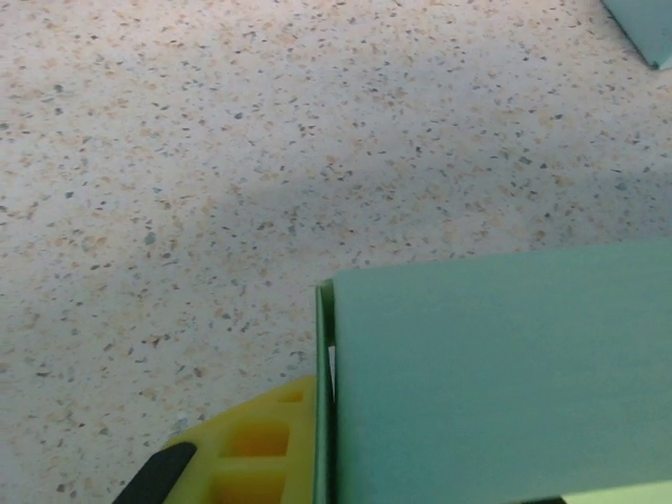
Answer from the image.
camera to the green box near [494, 369] longer than camera to the point at [651, 234]? -> no
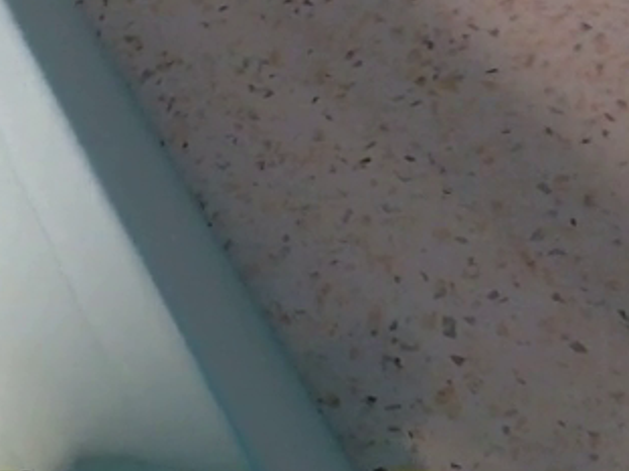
camera to the point at [23, 324] longer than camera to the point at [166, 158]? -> no
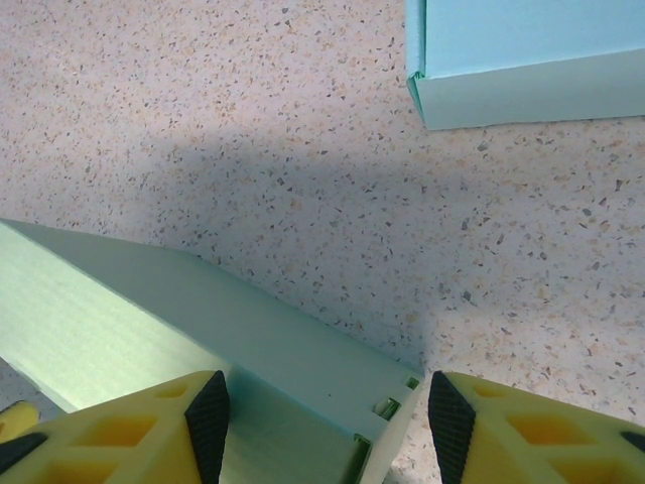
camera to the small light blue box near [524, 61] longer than camera to the point at [214, 107]? -> no
